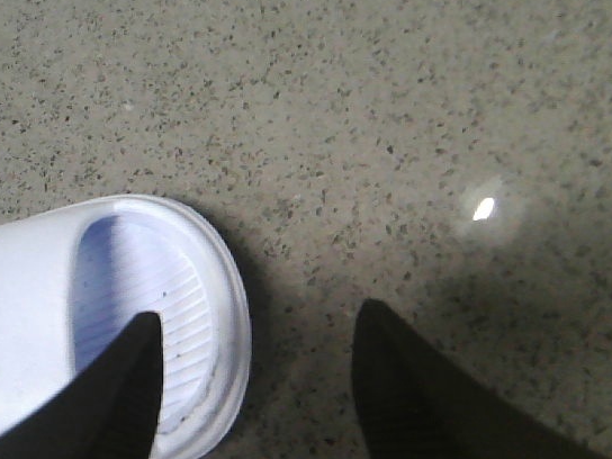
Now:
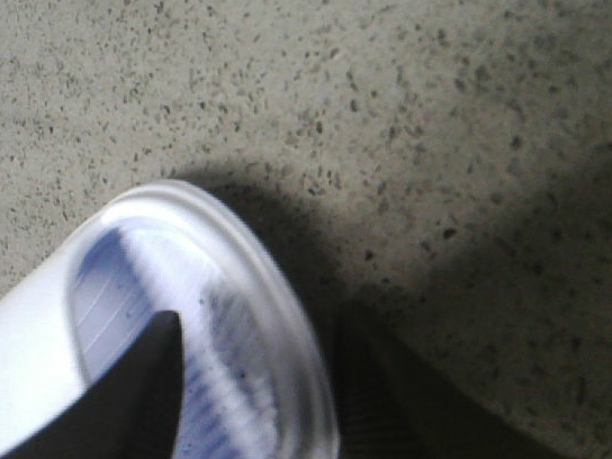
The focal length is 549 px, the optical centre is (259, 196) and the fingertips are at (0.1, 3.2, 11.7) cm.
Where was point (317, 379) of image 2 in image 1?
[244, 367]
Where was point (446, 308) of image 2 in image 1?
[325, 361]
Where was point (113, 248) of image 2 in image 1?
[102, 228]
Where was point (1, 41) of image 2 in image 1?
[53, 32]
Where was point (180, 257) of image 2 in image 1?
[163, 255]
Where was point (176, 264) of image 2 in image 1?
[155, 259]
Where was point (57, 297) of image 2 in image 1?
[62, 242]
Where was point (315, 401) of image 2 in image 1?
[236, 381]
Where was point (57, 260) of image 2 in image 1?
[66, 217]
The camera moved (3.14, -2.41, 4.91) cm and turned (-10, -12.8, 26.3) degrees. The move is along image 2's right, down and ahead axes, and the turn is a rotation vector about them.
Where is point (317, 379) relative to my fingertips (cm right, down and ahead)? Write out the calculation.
In image 1: (244, 367)
Lens distortion: small
Without the rotation = (244, 367) rotated by (10, 12.8, -26.3) degrees = (419, 234)
Shift in y = 234 - 379 = -145 px
Pixels from centre = 234 - 196 = 38 px
Depth = (focal length * move down - pixels from centre * move ahead) / shift = (549 * (-2.41) - 38 * 4.91) / (-145) = (-1323.09 - 186.58) / (-145) = -1509.67 / (-145) = 10.4 cm
Right of the camera = (x - centre x) * depth / focal length = (317 - 259) * 10.4 / 549 = 1.1 cm
Down from the camera = (y - centre y) * depth / focal length = (379 - 196) * 10.4 / 549 = 3.5 cm
Offset = (right, down, depth) - fingertips = (1.1, 3.5, 10.4) - (0.1, 3.2, 11.7) = (1.0, 0.3, -1.3) cm
Between the fingers? yes
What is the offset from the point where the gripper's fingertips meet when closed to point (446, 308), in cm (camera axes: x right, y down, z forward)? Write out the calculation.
In image 1: (325, 361)
Lens distortion: small
Without the rotation = (325, 361) rotated by (10, 12.8, -26.3) degrees = (495, 195)
Shift in y = 195 - 308 = -113 px
Pixels from centre = 195 - 196 = -1 px
Depth = (focal length * move down - pixels from centre * move ahead) / shift = (549 * (-2.41) - (-1) * 4.91) / (-113) = (-1323.09 - (-4.91)) / (-113) = -1318.18 / (-113) = 11.7 cm
Right of the camera = (x - centre x) * depth / focal length = (446 - 259) * 11.7 / 549 = 4.0 cm
Down from the camera = (y - centre y) * depth / focal length = (308 - 196) * 11.7 / 549 = 2.4 cm
Offset = (right, down, depth) - fingertips = (4.0, 2.4, 11.7) - (0.1, 3.2, 11.7) = (3.9, -0.8, 0.0) cm
Between the fingers? maybe
